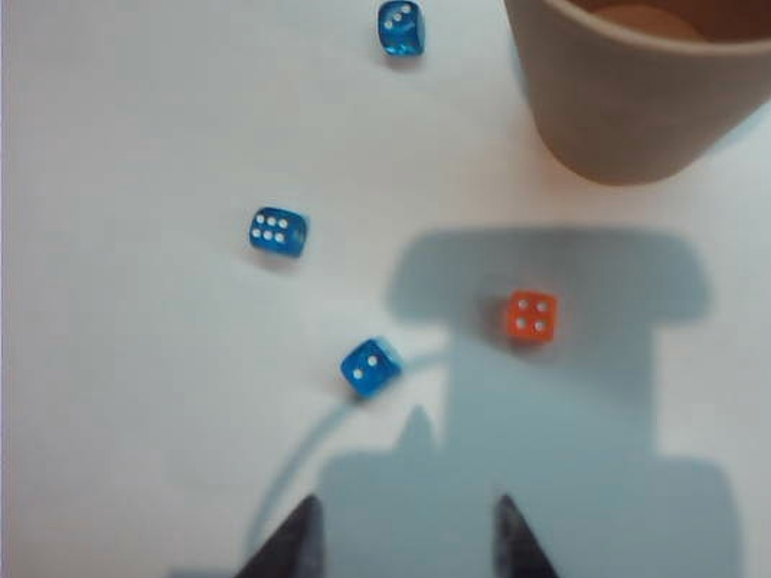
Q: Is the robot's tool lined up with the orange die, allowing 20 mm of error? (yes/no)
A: no
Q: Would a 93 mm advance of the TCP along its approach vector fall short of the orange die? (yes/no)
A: no
